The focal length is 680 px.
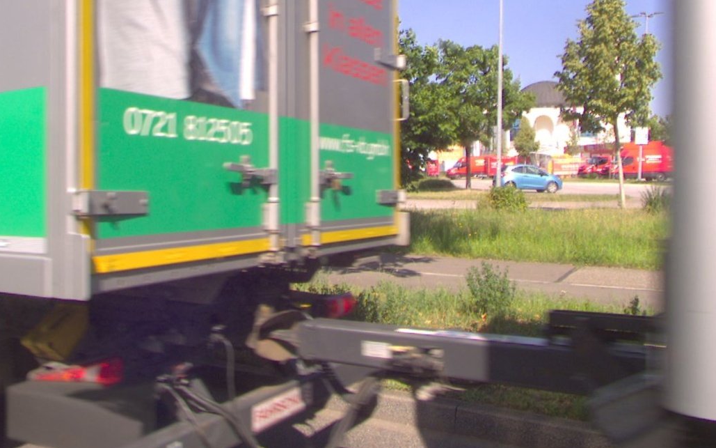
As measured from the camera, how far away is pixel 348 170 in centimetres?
336

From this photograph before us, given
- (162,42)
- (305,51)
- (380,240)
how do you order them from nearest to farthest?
(162,42)
(305,51)
(380,240)

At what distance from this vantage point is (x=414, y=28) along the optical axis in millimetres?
4057

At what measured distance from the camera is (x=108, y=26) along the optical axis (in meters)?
1.81

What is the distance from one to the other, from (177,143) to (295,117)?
0.75 meters

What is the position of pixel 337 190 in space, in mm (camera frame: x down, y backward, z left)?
(-153, -3264, 101)

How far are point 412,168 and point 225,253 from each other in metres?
1.71

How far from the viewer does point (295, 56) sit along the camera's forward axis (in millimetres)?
2904

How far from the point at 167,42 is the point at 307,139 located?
0.97 m

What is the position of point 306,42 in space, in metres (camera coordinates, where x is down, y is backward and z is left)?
(-0.77, -2.99, 0.23)

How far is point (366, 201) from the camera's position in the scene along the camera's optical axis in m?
3.61

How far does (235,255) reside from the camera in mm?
2631

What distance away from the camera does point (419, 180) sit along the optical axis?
13.6 feet

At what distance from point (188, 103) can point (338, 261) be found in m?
1.25

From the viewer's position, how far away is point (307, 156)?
10.00 ft

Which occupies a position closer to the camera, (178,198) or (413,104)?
(178,198)

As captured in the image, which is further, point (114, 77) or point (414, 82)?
point (414, 82)

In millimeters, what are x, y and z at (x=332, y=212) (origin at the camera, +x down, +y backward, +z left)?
(-54, -3229, 122)

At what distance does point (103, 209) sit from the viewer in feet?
6.48

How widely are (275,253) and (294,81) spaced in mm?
709

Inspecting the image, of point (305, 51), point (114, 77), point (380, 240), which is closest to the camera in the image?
point (114, 77)

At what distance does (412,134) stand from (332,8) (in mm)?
1005

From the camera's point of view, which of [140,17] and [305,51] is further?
[305,51]
